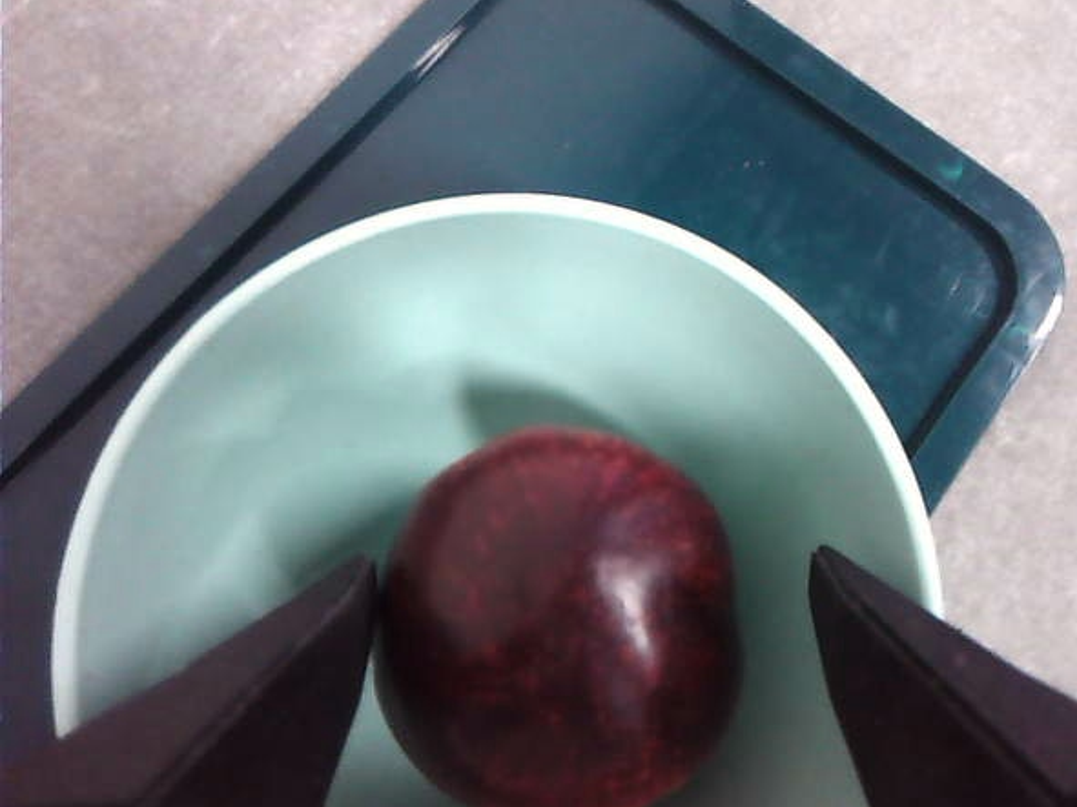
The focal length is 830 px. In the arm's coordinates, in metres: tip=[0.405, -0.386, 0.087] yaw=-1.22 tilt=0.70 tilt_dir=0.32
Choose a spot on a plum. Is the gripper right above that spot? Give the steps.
Plum: pixel (554, 623)
Where the gripper would land: (603, 575)
Gap right in the picture: about -0.007 m
Gap up in the picture: about -0.008 m
Picture right, in the arm's axes = (cos(yaw), sin(yaw)) = (cos(-1.22), sin(-1.22)) = (0.344, -0.939)
Picture up, in the arm's axes = (-sin(yaw), cos(yaw)) = (0.939, 0.344)
Move = gap right * picture right + gap up * picture up = -0.007 * (0.344, -0.939) + (-0.008) * (0.939, 0.344) = (-0.010, 0.004) m
Goal = tip + move = (0.405, -0.386) + (-0.010, 0.004) = (0.395, -0.382) m
Distance to move = sqrt((-0.010)^2 + 0.004^2) = 0.011 m
Lined up (within 0.02 m)? 0.011 < 0.02, so yes
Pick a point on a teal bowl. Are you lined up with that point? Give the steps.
Teal bowl: pixel (547, 301)
Where the gripper would land: (603, 575)
Gap right in the picture: about -0.010 m
Gap up in the picture: about 0.049 m
Picture right, in the arm's axes = (cos(yaw), sin(yaw)) = (cos(-1.22), sin(-1.22)) = (0.344, -0.939)
Picture up, in the arm's axes = (-sin(yaw), cos(yaw)) = (0.939, 0.344)
Move = gap right * picture right + gap up * picture up = -0.010 * (0.344, -0.939) + 0.049 * (0.939, 0.344) = (0.043, 0.026) m
Goal = tip + move = (0.405, -0.386) + (0.043, 0.026) = (0.448, -0.360) m
Distance to move = sqrt(0.043^2 + 0.026^2) = 0.050 m
Lined up (within 0.02 m)? 0.050 >= 0.02, so no
